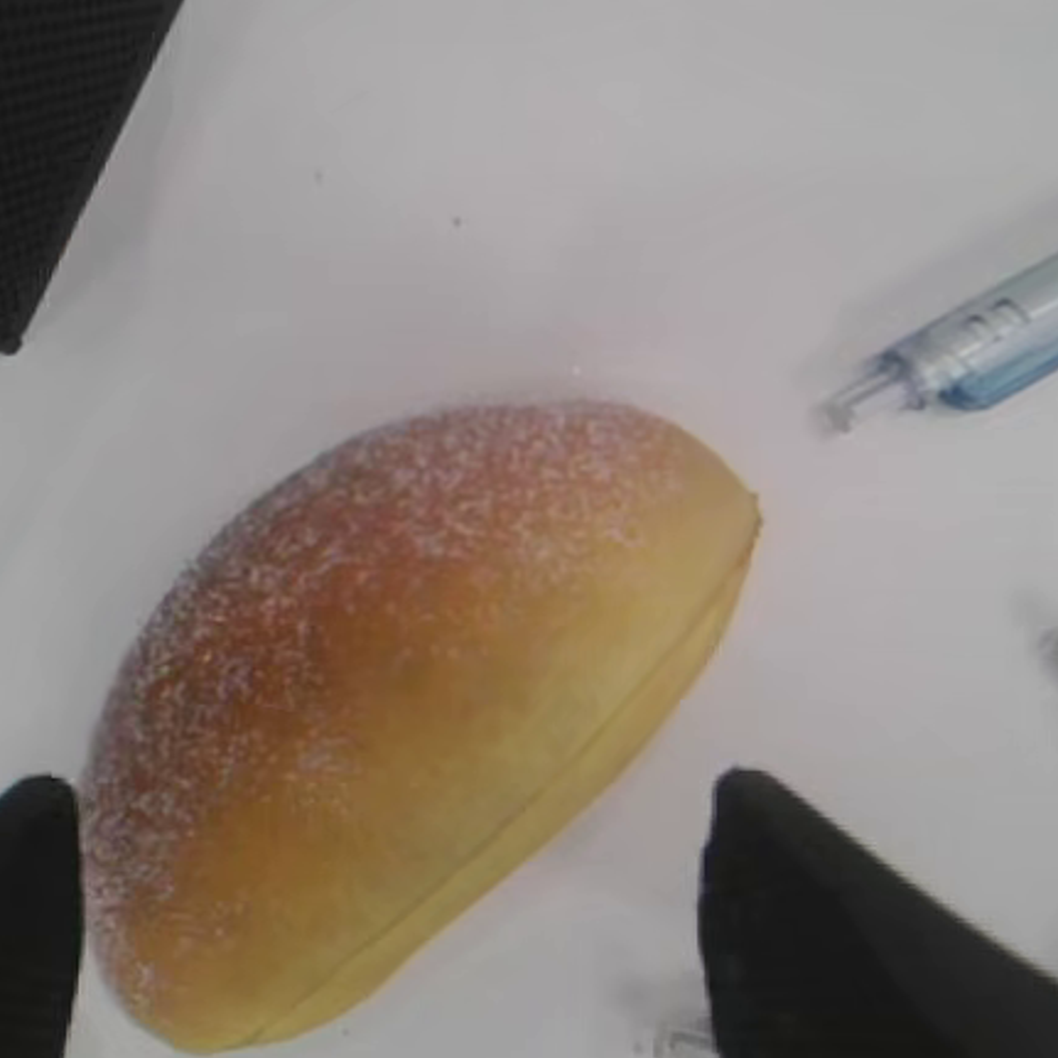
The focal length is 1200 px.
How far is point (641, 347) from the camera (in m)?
0.200
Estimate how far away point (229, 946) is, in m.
0.156
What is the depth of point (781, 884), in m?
0.098
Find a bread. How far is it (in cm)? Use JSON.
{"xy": [418, 705], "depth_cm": 14.3}
